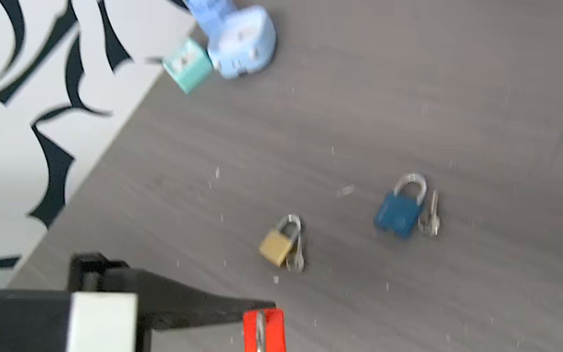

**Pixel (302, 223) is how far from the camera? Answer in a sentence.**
It's roughly 50.7 cm from the lens.

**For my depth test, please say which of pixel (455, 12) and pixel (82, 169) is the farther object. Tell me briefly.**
Pixel (82, 169), I'd say.

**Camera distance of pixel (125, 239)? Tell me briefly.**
62.6 cm from the camera.

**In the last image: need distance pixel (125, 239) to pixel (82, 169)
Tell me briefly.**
Best guess: 24.4 cm.

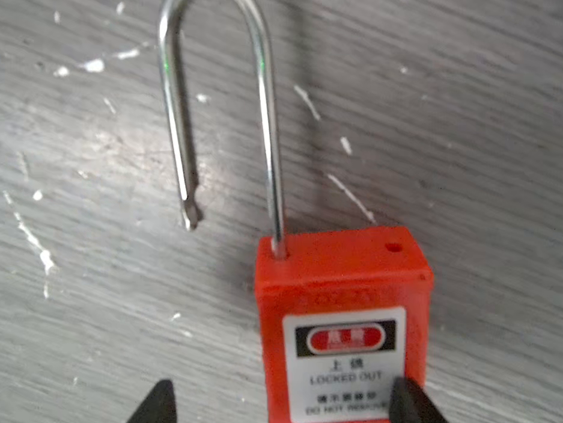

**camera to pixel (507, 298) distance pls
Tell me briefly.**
About 11.0 cm from the camera.

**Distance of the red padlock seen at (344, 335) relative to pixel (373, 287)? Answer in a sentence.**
It's about 1.2 cm.

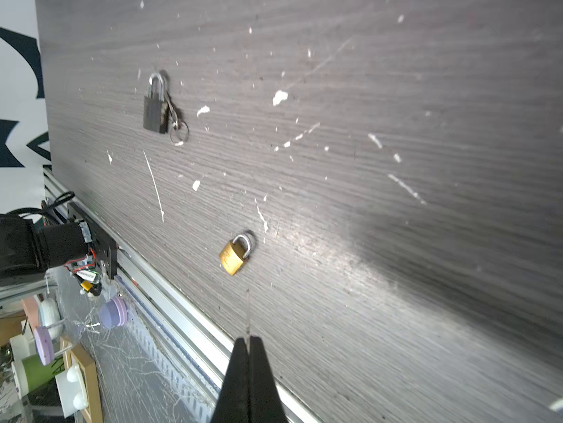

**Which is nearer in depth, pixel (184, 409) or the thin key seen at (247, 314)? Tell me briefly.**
Looks like the thin key seen at (247, 314).

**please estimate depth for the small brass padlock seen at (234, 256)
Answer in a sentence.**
I'd say 18.4 cm.

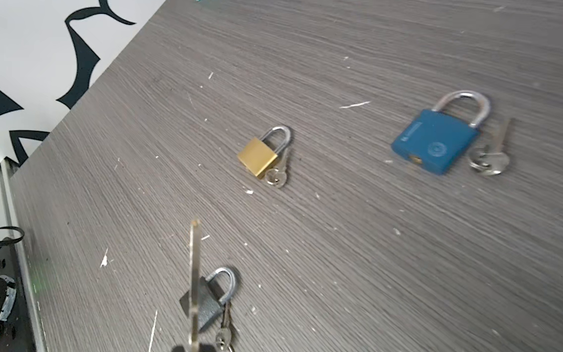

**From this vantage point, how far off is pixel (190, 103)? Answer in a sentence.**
The depth is 40.6 cm.

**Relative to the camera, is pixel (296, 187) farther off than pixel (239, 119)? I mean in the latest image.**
No.

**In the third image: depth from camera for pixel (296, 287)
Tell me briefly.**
Roughly 16.8 cm.

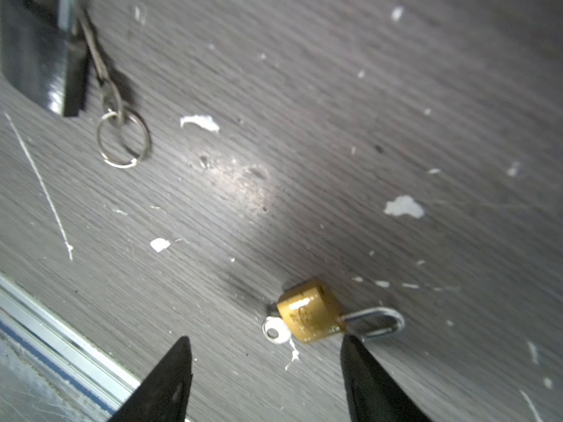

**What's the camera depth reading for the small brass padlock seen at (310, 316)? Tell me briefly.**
About 9.2 cm.

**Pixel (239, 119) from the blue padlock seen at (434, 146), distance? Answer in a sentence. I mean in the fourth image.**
I'd say 18.1 cm.

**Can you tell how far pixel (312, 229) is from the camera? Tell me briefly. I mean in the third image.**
Depth: 15.5 cm.

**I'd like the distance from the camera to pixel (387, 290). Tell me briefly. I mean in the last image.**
About 9.0 cm.

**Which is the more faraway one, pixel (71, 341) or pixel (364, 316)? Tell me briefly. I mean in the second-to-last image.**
Pixel (71, 341), by depth.

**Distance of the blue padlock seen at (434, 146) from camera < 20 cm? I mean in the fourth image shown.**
No.

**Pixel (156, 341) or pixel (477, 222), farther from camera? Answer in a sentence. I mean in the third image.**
Pixel (156, 341) sits farther back.

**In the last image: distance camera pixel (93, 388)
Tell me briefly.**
Around 18.4 cm.

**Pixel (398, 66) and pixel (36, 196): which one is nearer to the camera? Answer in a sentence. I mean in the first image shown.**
The nearer one is pixel (398, 66).

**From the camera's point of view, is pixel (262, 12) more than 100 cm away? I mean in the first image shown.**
No.

